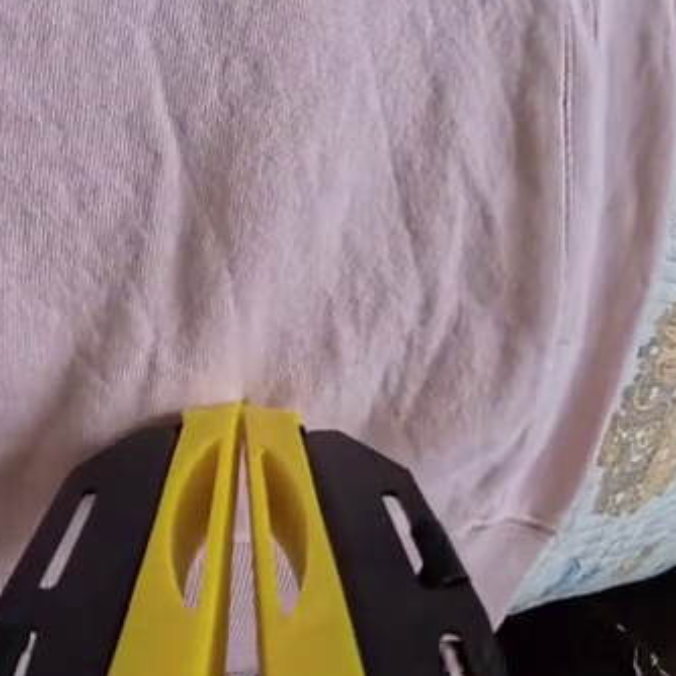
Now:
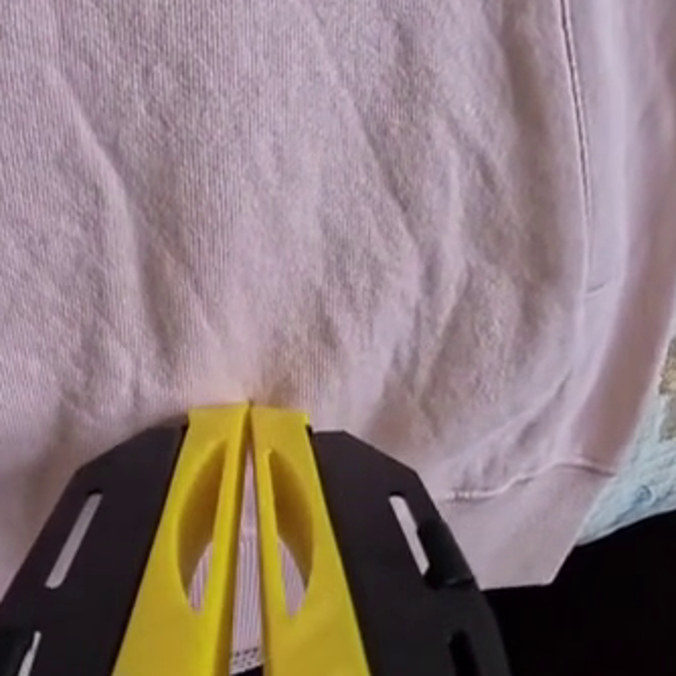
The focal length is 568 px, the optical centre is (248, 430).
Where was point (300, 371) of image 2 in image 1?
[300, 375]
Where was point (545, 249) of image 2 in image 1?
[526, 299]
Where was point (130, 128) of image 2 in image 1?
[199, 107]
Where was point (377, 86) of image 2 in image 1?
[408, 124]
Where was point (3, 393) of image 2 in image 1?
[16, 340]
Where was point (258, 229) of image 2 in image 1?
[291, 227]
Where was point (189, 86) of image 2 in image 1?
[260, 82]
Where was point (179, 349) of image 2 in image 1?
[201, 324]
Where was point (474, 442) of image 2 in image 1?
[446, 474]
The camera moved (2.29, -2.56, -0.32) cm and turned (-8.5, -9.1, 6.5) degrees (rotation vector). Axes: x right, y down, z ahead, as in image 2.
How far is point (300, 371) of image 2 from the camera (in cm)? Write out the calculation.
Same point in image 1: (300, 375)
Lens distortion: small
Without the rotation = (300, 375) rotated by (8.5, 9.1, -6.5) degrees = (384, 274)
Shift in y = 274 − 371 = -97 px
Pixels from centre = 274 − 430 = -156 px
Depth = (focal length × move down − pixels from centre × move ahead) ÷ shift = (568 × (-2.56) − (-156) × (-0.32)) ÷ (-97) = (-1454.08 − 49.92) ÷ (-97) = -1504 ÷ (-97) = 15.5 cm
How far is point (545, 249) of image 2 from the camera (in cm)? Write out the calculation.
Same point in image 1: (526, 299)
Lens distortion: too large to triangulate
Depth ≈ 15.1 cm
